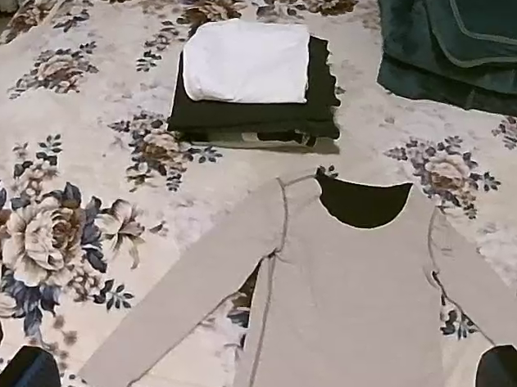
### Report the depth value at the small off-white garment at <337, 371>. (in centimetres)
73.2 cm

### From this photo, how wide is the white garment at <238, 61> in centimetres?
23.3 cm

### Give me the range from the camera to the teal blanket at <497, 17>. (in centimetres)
91.8 cm

